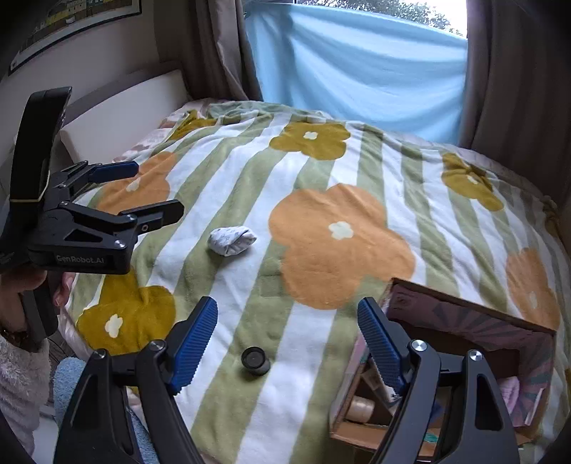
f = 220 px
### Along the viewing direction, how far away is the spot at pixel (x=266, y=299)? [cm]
About 34.1 cm.

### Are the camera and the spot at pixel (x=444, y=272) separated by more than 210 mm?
Yep.

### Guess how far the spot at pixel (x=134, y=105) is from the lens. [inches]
About 24.1 in.

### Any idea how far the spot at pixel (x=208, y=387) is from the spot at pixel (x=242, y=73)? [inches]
About 49.0 in.

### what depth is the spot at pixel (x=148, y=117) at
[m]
About 0.698 m.

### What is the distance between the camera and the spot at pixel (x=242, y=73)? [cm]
About 85.9 cm.

